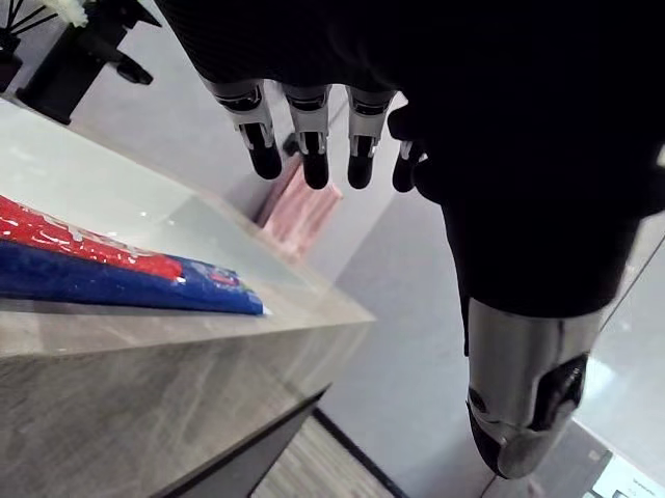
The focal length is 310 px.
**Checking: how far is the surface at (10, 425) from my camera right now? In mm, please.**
85 millimetres.

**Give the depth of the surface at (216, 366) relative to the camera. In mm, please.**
170 millimetres.

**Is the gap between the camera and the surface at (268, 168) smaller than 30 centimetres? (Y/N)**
Y.

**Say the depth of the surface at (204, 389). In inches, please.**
6.8 inches.

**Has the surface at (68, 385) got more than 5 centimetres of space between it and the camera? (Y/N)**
Y.

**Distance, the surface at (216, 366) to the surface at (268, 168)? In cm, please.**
11.0 centimetres.

